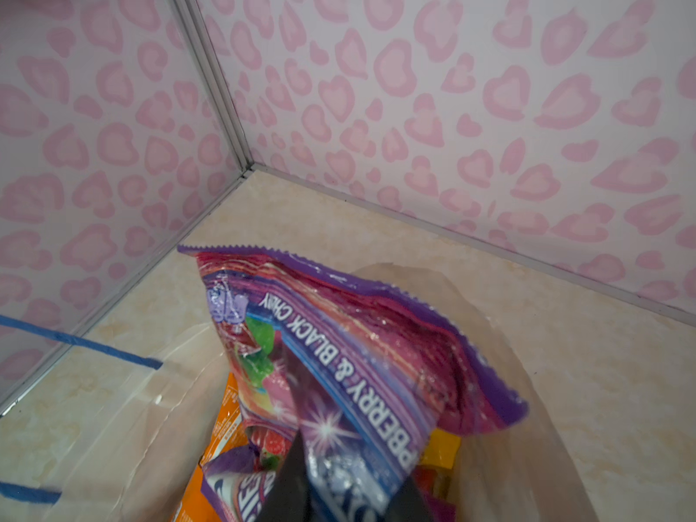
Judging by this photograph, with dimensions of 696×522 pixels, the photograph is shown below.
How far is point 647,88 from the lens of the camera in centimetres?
32.3

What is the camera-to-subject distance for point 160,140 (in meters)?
0.585

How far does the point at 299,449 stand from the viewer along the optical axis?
7.6 centimetres

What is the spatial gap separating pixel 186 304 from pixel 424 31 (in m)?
0.545

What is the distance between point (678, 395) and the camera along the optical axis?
384 mm

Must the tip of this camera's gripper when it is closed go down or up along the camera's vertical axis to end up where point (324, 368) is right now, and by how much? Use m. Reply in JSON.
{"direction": "up", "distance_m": 0.026}

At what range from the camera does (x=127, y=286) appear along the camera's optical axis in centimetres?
59.5

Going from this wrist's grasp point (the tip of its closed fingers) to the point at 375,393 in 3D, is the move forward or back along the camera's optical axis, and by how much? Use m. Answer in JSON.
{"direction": "back", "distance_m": 0.026}

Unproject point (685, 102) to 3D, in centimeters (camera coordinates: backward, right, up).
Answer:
(-31.7, 35.6, 15.7)

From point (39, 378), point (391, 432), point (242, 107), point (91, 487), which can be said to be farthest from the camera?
point (242, 107)

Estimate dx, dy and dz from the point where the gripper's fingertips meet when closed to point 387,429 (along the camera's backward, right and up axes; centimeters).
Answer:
(2.9, 1.2, 1.6)

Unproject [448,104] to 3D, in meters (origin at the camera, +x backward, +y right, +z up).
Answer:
(-0.435, 0.147, 0.216)

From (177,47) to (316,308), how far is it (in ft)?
2.268

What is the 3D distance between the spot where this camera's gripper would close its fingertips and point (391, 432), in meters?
0.035

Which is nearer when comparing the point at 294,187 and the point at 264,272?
the point at 264,272

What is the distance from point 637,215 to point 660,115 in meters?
0.129

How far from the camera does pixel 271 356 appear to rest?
0.092 meters

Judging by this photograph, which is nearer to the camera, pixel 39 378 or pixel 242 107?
pixel 39 378

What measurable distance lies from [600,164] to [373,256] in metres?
0.343

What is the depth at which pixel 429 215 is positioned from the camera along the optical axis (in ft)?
1.950

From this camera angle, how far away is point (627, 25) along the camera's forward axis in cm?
30.1

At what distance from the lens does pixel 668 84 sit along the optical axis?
0.314 meters

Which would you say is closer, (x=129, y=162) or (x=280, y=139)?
(x=129, y=162)

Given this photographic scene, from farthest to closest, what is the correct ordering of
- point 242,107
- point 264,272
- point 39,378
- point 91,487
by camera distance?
1. point 242,107
2. point 39,378
3. point 91,487
4. point 264,272

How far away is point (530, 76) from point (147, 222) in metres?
0.717

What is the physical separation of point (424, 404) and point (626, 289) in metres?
0.610

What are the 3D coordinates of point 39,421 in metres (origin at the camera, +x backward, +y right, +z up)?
(-0.422, -0.460, -0.223)
